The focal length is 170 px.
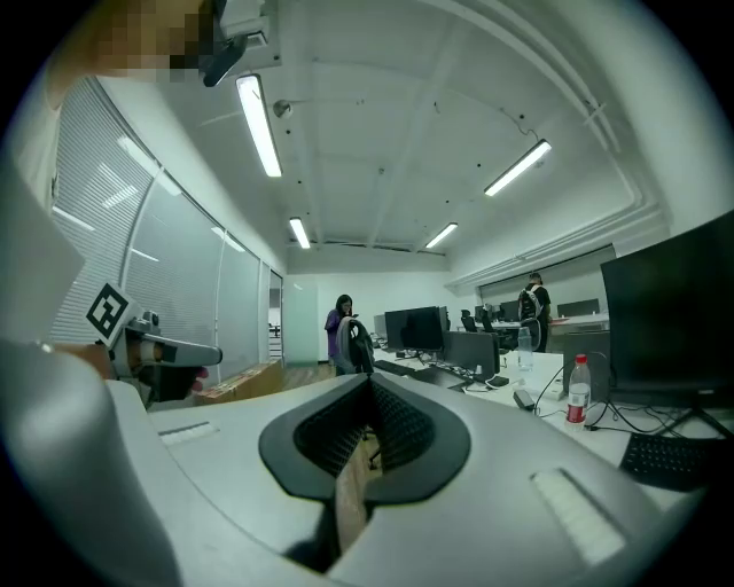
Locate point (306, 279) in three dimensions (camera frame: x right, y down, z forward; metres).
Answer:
(-1.684, -0.263, 4.486)

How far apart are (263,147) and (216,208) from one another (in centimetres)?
98.8

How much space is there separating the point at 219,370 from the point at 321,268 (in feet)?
11.456

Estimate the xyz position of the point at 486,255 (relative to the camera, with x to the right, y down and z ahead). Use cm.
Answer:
(301.4, -86.6, 386.4)

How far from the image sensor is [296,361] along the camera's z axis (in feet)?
12.772

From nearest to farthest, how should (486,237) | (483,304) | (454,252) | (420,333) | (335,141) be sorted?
(420,333) → (335,141) → (486,237) → (483,304) → (454,252)

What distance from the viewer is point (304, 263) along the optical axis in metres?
4.590

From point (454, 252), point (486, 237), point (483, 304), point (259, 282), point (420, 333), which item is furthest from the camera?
point (454, 252)

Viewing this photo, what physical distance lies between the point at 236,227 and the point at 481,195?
4.404 metres

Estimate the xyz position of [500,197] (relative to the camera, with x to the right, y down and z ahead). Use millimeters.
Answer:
(2710, -1881, 2787)

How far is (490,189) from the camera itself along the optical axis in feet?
6.560

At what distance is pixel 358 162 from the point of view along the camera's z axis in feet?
7.733

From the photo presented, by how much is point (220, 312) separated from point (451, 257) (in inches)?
235.38

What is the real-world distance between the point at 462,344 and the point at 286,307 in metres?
4.191

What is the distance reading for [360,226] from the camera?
427.5 cm

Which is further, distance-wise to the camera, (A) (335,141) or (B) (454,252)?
(B) (454,252)

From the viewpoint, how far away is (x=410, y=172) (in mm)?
2552

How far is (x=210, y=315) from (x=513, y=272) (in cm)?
544.4

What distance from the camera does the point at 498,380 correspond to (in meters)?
0.690

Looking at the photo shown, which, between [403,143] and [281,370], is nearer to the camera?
[403,143]

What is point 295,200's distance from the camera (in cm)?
316.2

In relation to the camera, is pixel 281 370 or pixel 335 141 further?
pixel 281 370

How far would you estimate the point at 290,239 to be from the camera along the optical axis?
15.027 feet
